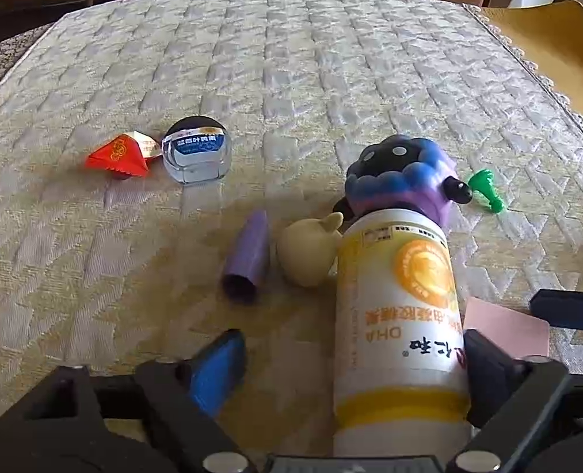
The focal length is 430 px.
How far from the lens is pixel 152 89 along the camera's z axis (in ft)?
0.951

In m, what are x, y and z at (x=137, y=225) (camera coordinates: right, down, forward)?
(-0.077, -0.005, 0.204)

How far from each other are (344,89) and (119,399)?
0.893 feet

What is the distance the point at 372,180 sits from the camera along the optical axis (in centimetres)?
18.0

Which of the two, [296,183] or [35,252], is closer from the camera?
[35,252]

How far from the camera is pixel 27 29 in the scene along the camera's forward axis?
1.482m

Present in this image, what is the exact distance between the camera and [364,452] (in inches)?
4.12

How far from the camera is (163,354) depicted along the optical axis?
0.161 m

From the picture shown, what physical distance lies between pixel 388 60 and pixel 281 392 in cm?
30.0

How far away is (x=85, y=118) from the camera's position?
265 mm

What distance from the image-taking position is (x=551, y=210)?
9.12 inches

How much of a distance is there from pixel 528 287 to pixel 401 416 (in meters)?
0.124

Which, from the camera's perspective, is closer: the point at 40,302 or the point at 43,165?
the point at 40,302

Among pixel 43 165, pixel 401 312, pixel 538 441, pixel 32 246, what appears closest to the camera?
pixel 538 441

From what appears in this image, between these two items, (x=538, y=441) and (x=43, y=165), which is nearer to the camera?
(x=538, y=441)

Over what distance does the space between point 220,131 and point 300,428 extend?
0.161 m

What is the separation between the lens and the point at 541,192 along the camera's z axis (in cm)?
24.3

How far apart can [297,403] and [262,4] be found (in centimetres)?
41.1

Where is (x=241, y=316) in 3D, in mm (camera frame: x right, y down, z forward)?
(-21, 33, 175)

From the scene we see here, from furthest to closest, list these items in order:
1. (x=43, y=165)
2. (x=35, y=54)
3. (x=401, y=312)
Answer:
1. (x=35, y=54)
2. (x=43, y=165)
3. (x=401, y=312)

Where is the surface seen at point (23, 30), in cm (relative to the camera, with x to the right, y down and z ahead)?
(-122.4, -88.9, 147.8)

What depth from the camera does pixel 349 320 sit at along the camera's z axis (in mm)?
137

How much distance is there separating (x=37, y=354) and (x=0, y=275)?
0.053m
